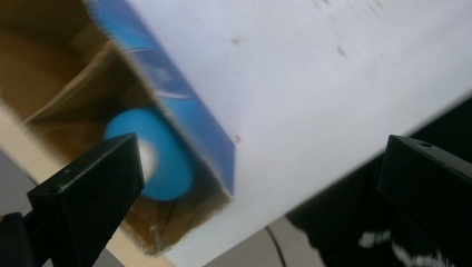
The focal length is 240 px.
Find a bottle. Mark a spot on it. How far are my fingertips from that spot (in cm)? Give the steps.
Where the fingertips would meet: at (256, 149), depth ~ 11.4 cm
Bottle: at (169, 167), depth ~ 18.7 cm
Forward = object depth - fingertip depth = 18.7 - 11.4 = 7.3 cm
Right of the fingertips ~ -6.1 cm
Down from the fingertips ~ 1.9 cm
Total distance = sqrt(forward**2 + right**2 + down**2) = sqrt(7.3**2 + (-6.1)**2 + 1.9**2) = 9.7 cm
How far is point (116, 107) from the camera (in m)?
0.314
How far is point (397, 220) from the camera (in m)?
0.426
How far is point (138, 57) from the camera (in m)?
0.192
